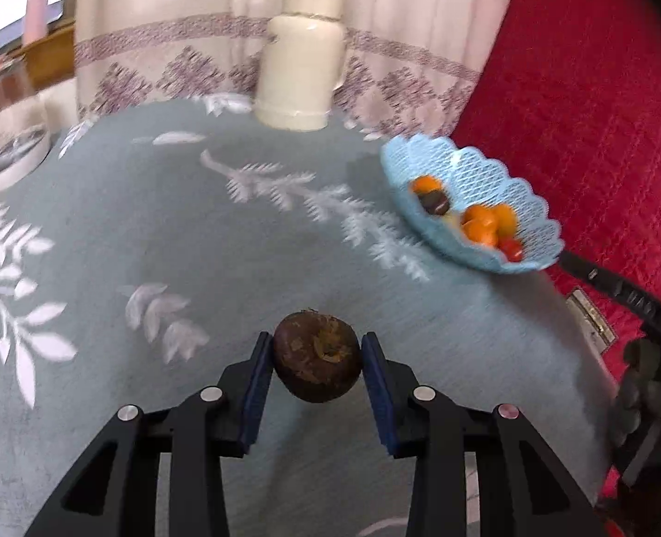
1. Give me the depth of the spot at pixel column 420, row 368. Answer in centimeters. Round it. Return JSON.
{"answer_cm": 16}
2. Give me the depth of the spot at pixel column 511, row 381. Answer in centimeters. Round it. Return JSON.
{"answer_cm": 16}
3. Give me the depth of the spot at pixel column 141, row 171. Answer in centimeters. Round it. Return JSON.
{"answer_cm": 25}
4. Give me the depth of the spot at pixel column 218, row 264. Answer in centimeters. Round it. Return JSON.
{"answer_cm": 19}
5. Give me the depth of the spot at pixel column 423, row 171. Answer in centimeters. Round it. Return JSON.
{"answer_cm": 32}
